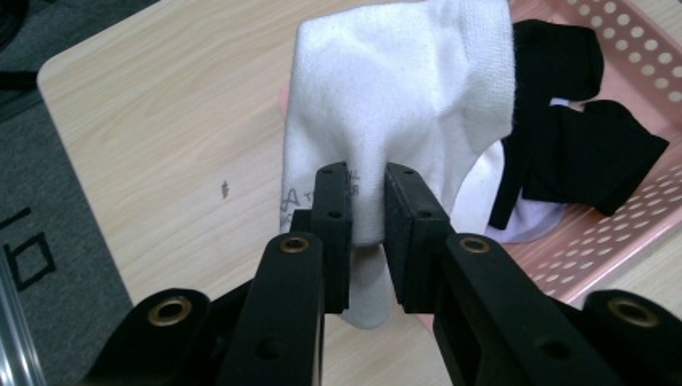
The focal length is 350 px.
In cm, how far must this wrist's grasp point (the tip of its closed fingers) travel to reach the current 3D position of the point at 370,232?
1.1

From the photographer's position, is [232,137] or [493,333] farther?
[232,137]

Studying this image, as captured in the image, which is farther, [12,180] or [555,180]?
[12,180]

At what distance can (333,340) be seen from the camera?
27.6cm

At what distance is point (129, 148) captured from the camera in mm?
324

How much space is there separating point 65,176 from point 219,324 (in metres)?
1.27

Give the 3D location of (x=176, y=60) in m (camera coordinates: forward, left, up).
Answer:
(0.345, 0.164, 0.132)

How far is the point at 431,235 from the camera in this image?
81 mm

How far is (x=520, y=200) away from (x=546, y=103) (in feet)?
0.28

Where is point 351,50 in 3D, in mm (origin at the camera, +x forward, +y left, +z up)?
(128, -4, 53)

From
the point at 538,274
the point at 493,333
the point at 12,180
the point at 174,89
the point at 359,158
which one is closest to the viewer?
the point at 493,333

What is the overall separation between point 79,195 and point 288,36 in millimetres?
1001

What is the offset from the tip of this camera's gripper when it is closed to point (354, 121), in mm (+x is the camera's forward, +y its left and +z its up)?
(2, 5, 25)

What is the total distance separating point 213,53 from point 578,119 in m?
0.34

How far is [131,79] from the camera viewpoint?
342mm

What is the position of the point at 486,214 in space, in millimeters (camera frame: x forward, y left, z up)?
(273, -114, -17)

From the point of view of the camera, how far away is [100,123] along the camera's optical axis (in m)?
0.33

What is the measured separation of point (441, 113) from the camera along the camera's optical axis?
130 millimetres

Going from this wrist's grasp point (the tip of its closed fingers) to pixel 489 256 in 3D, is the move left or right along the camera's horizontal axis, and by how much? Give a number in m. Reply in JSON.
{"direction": "right", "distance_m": 0.021}

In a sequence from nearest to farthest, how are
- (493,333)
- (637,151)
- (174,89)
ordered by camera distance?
(493,333)
(637,151)
(174,89)

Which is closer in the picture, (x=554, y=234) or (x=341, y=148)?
(x=341, y=148)

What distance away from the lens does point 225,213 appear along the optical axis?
30.5 cm

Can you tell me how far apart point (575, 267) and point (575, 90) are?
16.8cm

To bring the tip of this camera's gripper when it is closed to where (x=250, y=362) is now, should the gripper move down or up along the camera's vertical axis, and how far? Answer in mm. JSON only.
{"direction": "down", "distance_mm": 21}

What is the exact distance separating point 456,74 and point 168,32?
33.6 centimetres

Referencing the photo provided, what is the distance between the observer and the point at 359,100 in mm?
117

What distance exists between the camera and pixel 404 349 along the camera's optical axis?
27.2 centimetres
